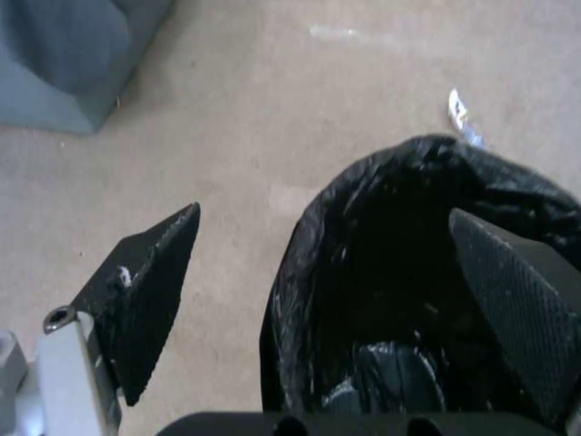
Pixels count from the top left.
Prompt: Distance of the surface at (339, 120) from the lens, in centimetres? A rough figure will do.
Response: 61 cm.

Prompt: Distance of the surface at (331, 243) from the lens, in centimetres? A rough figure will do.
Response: 23 cm.

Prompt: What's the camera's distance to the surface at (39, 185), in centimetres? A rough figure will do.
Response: 55 cm.

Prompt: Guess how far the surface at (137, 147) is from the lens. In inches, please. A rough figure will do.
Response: 23 in.

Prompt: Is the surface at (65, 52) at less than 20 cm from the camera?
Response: No.

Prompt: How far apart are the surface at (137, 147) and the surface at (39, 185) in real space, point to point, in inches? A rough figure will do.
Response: 7 in.

